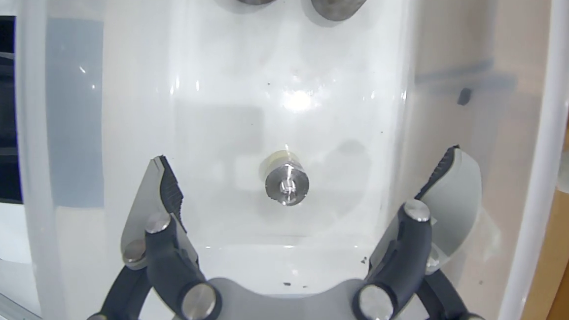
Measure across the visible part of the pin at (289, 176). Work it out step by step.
True span ≈ 2.4 cm
Edges: (265, 189), (303, 169)
Span in pixels = sqrt((303 - 265)^2 + (189 - 169)^2) = 43 px
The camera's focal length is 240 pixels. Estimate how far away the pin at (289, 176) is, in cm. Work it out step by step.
Depth = focal length * true span / span in pixels = 240 * 2.4 / 43 = 13.4 cm
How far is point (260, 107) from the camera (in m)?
0.171
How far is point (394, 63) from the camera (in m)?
0.177
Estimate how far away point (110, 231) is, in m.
0.171
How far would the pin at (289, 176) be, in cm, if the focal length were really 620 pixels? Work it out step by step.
Depth = focal length * true span / span in pixels = 620 * 2.4 / 43 = 34.6 cm
